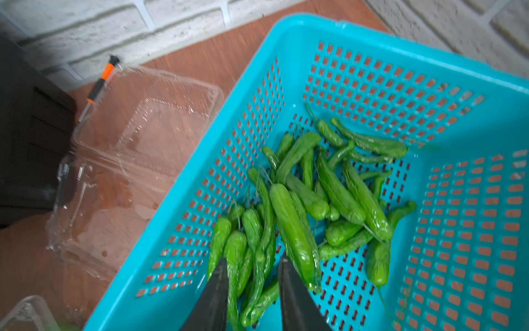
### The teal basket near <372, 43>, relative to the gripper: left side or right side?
Right

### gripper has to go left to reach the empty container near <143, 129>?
Yes

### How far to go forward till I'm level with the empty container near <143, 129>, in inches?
~8.8 inches

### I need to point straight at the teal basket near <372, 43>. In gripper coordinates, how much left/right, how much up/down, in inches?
Right by 4.3 inches / up by 4.2 inches

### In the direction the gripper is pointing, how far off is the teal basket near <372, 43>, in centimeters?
~14.9 centimeters

